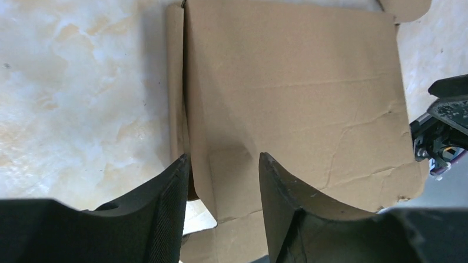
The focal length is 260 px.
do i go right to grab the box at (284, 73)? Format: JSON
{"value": true}
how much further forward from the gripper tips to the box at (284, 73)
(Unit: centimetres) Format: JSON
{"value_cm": 5.8}
